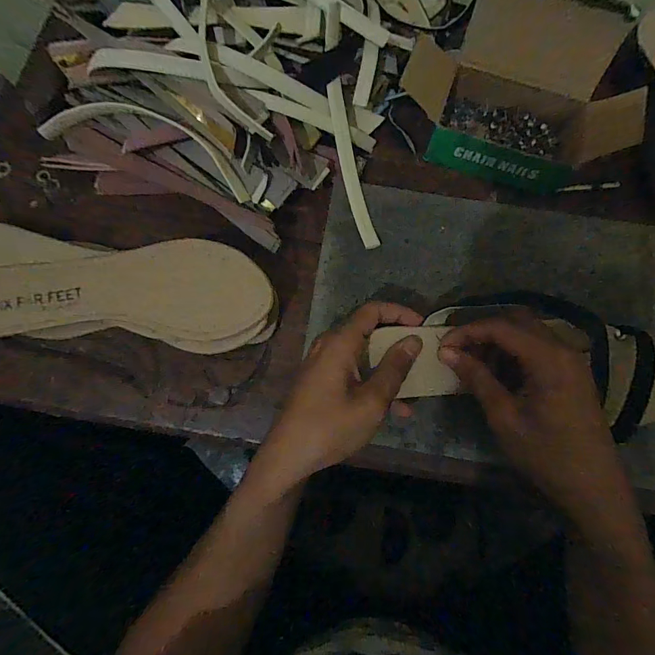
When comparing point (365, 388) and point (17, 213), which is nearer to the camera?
point (365, 388)

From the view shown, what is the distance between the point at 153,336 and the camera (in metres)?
0.332

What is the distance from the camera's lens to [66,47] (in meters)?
0.313

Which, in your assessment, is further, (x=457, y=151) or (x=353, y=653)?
(x=353, y=653)

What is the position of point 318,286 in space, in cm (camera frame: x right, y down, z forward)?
(-0.7, -3.5, 32.4)

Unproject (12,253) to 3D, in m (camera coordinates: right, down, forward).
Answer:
(-0.245, -0.060, 0.323)

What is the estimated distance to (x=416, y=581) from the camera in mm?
398

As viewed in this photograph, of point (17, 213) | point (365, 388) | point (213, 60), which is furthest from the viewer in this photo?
point (17, 213)

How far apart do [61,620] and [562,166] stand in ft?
1.897

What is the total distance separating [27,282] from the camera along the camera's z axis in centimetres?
32.0

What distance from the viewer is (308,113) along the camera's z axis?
1.028 feet

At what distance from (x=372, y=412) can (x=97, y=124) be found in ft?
1.036

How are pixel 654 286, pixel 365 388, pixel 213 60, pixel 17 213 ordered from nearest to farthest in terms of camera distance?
pixel 365 388, pixel 213 60, pixel 654 286, pixel 17 213

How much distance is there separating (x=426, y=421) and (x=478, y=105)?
11.29 inches

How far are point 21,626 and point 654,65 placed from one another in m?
0.704

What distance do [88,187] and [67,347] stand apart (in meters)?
0.138

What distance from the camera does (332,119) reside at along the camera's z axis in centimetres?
31.7

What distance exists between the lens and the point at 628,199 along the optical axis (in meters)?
0.333

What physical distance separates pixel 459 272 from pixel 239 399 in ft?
0.697

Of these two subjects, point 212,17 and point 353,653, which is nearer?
point 212,17

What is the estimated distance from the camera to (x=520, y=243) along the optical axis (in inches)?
12.72

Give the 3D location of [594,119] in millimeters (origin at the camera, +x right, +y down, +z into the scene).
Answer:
(226, -176, 304)

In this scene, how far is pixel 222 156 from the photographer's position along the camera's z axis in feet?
0.994
